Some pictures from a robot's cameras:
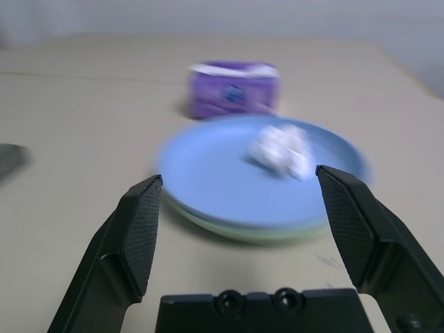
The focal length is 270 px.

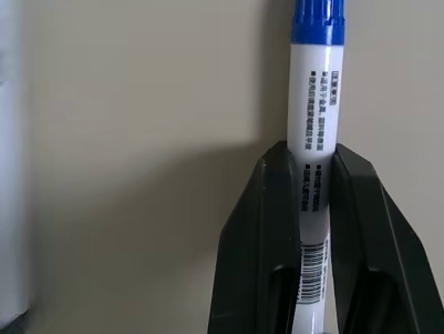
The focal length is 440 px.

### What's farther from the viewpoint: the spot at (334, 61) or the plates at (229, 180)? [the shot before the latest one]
The spot at (334, 61)

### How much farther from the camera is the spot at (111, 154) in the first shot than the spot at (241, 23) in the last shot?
8.0 in

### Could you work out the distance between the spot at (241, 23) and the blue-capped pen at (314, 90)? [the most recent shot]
1.0 in

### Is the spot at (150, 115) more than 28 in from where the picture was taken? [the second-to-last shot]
No

